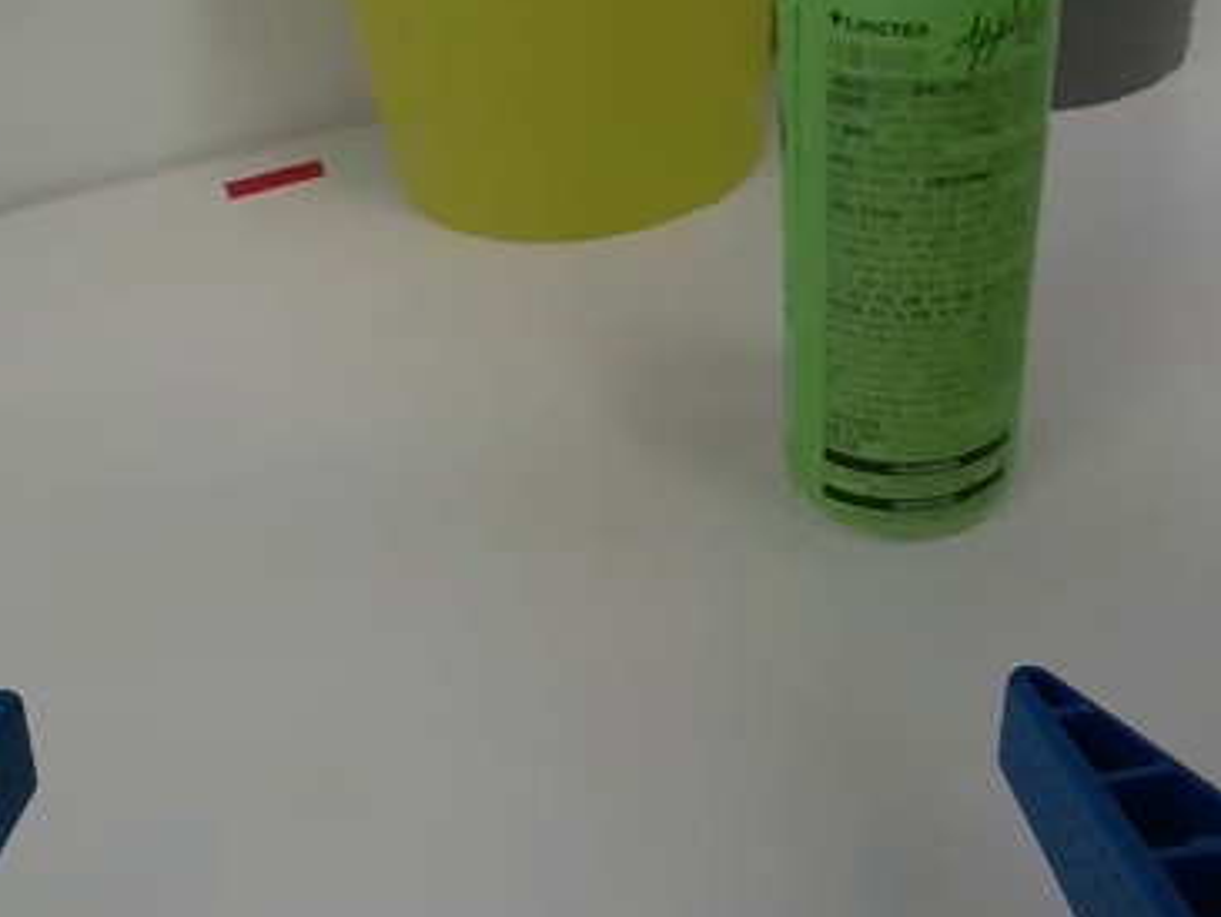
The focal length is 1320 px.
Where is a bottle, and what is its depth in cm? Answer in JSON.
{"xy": [918, 15], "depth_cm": 27.7}
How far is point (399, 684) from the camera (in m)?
0.34
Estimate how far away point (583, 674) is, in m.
0.33
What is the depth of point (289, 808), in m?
0.31
